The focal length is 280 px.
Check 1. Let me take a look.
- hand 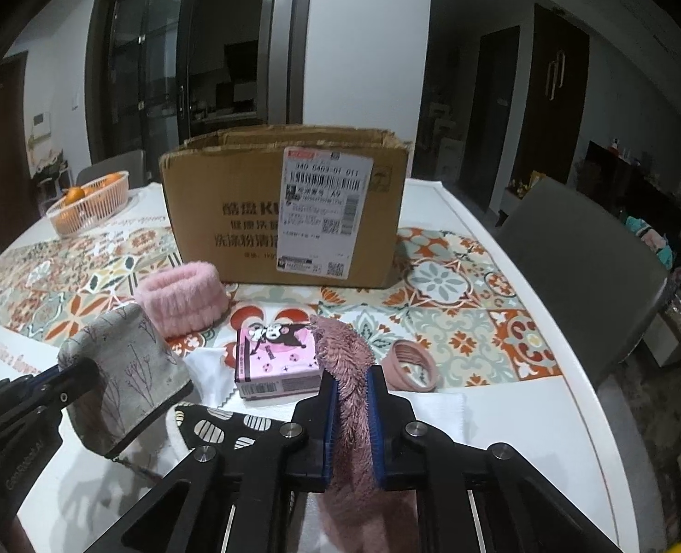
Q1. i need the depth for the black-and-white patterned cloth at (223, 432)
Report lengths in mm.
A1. around 130 millimeters

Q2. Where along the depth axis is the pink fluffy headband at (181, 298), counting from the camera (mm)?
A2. around 216 millimeters

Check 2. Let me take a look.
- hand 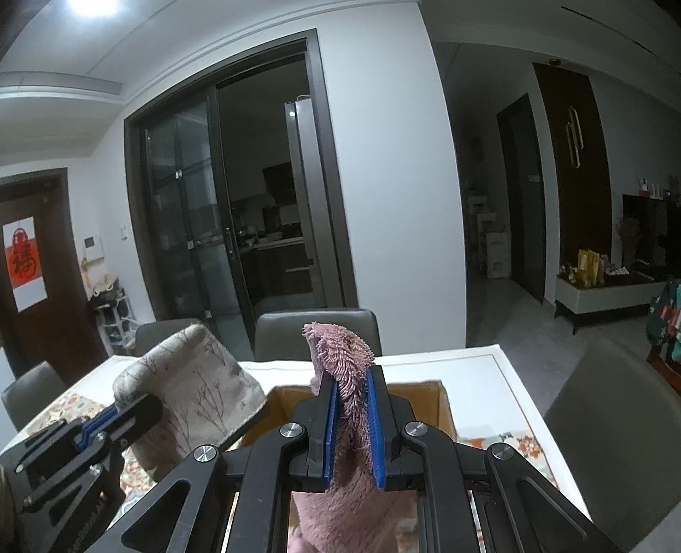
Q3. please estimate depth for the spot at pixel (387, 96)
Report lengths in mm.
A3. around 1196 millimeters

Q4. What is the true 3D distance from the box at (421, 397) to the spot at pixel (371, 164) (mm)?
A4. around 1208 millimeters

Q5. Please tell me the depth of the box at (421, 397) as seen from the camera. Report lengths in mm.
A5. around 325 millimeters

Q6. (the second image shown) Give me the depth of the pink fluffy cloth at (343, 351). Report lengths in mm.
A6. around 129 millimeters

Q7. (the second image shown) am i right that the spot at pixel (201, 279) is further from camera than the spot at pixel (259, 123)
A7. no

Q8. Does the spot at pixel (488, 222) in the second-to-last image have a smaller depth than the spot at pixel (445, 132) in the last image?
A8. no

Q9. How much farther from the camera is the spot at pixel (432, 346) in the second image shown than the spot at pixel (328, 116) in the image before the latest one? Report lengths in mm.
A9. 235 millimeters

